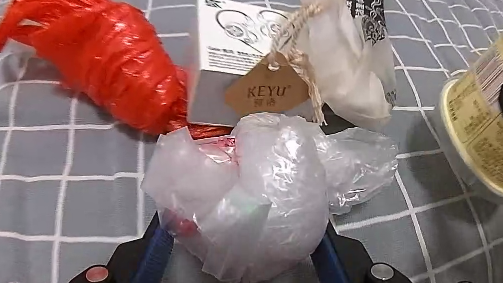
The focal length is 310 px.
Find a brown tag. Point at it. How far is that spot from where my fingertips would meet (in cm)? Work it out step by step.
Where the fingertips would meet: at (237, 222), depth ≈ 13.1 cm
Brown tag: at (266, 96), depth ≈ 14.7 cm
Forward = object depth - fingertip depth = 14.7 - 13.1 = 1.6 cm
Right of the fingertips ≈ 1.4 cm
Down from the fingertips ≈ -5.7 cm
Total distance = √(forward² + right² + down²) = √(1.6² + 1.4² + (-5.7)²) = 6.1 cm
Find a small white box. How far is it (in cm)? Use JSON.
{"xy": [236, 58], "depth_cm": 14.2}
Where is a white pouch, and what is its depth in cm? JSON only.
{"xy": [346, 63], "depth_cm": 14.1}
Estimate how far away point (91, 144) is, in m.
0.170
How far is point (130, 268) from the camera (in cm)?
7.7
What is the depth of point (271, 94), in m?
0.147
